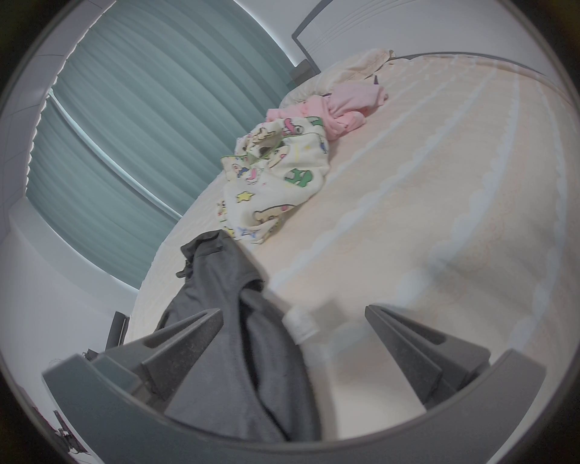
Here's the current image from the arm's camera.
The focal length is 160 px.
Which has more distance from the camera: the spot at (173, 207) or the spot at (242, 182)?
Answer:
The spot at (173, 207).
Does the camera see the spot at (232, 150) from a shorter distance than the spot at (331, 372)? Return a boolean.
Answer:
False
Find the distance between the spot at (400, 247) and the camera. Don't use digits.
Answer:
Ten centimetres.
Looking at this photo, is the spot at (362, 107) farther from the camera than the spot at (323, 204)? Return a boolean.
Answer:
True
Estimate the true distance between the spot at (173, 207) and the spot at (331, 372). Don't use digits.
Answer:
One hundred seventy-nine centimetres.
